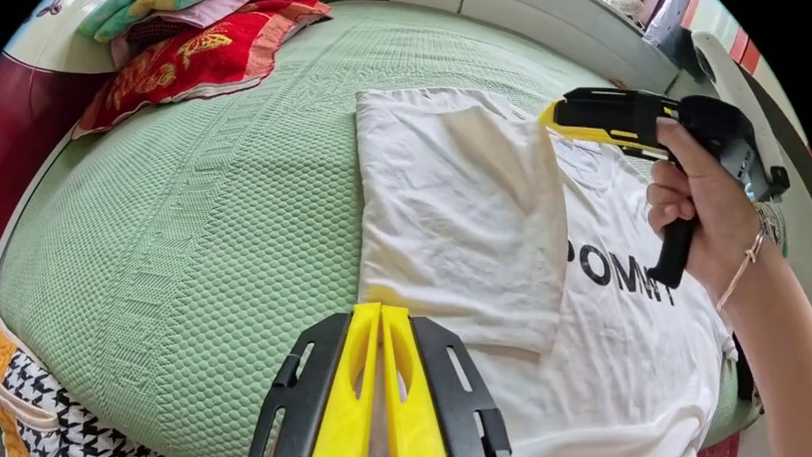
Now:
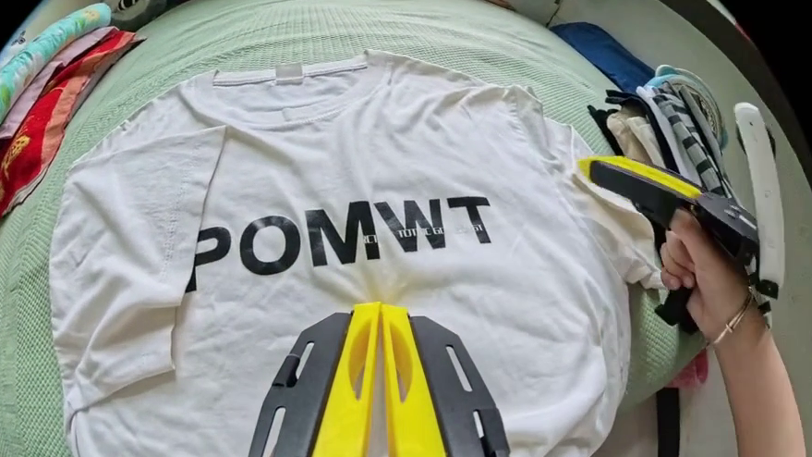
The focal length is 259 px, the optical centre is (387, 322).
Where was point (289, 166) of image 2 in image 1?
[595, 217]
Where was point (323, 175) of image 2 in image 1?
[613, 233]
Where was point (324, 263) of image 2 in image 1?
[624, 291]
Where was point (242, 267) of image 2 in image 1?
[586, 274]
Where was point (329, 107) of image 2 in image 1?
[598, 181]
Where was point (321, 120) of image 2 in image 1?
[599, 190]
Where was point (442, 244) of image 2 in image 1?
[660, 300]
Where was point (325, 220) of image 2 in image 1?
[620, 264]
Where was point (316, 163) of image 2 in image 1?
[607, 222]
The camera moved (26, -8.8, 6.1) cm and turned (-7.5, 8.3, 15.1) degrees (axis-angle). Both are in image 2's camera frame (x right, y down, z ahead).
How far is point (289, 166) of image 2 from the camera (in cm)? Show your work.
In image 1: (595, 217)
Lens distortion: too large to triangulate
Depth by eye ≈ 19.2 cm
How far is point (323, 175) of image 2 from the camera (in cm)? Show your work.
In image 1: (613, 233)
Lens distortion: too large to triangulate
Depth by eye ≈ 19.6 cm
